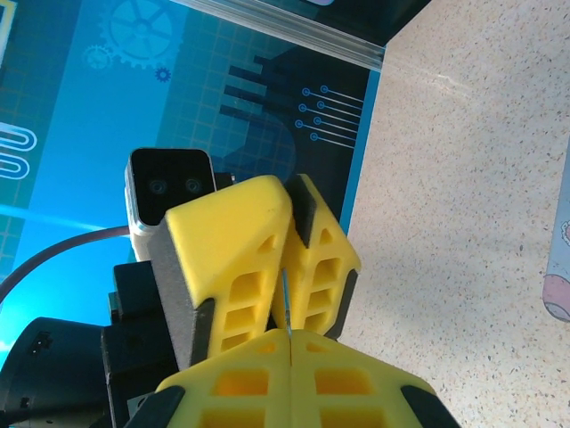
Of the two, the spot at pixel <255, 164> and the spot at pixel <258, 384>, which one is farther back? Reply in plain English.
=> Between the spot at pixel <255, 164> and the spot at pixel <258, 384>, the one lying at greater depth is the spot at pixel <255, 164>.
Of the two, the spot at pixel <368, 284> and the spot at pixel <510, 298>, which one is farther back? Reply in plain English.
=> Between the spot at pixel <368, 284> and the spot at pixel <510, 298>, the one lying at greater depth is the spot at pixel <368, 284>.
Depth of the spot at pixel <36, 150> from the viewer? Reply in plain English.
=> As far as I can tell, the spot at pixel <36, 150> is 643 mm from the camera.
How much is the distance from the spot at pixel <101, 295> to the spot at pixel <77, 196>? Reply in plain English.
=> The distance of the spot at pixel <101, 295> from the spot at pixel <77, 196> is about 194 mm.
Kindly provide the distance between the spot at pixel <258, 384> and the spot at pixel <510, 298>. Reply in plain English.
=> The distance separating the spot at pixel <258, 384> and the spot at pixel <510, 298> is roughly 321 mm.
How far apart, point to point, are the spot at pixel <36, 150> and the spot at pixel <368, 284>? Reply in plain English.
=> The vector from the spot at pixel <36, 150> to the spot at pixel <368, 284> has a length of 649 mm.
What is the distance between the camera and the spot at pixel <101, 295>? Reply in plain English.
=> The range from the camera to the spot at pixel <101, 295> is 667 mm.
